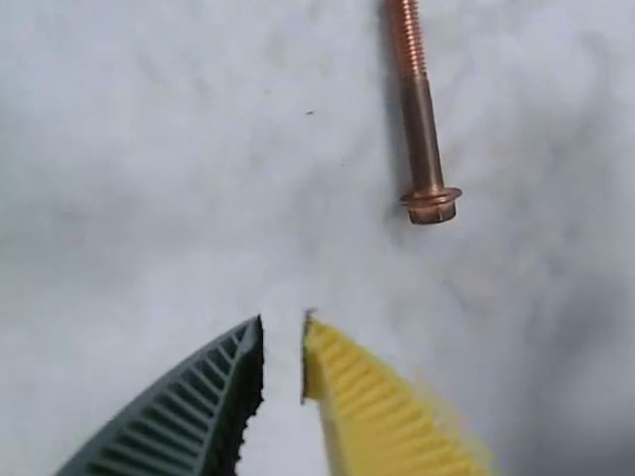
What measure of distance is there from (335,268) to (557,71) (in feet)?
0.324

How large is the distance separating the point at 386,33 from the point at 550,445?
0.557ft

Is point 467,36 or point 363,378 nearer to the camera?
point 363,378

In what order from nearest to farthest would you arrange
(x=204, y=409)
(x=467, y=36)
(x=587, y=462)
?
1. (x=204, y=409)
2. (x=467, y=36)
3. (x=587, y=462)

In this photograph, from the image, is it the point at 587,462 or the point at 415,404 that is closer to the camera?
the point at 415,404

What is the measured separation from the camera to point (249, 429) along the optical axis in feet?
0.694

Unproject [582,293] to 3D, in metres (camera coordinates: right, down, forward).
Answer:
(0.097, 0.020, 0.200)

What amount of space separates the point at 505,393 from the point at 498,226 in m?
0.067

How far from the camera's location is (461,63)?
179mm

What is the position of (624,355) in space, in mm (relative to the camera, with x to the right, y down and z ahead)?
(117, 45, 207)

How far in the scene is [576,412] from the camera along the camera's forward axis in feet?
0.696

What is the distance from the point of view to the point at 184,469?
0.083m

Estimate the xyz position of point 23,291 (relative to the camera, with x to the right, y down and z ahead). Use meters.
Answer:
(-0.109, 0.020, 0.195)

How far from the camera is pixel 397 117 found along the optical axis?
0.600ft

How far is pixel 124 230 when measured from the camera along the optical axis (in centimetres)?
19.0

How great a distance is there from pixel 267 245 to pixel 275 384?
5.6 centimetres

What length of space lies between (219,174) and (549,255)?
12.1 centimetres

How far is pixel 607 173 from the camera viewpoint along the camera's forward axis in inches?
7.46

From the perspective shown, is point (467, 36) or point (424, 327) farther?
point (424, 327)

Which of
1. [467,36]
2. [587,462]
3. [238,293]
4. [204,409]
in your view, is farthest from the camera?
[587,462]

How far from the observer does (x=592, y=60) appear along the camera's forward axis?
0.591 ft

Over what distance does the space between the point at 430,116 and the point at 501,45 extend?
33mm

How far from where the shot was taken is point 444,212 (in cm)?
17.6
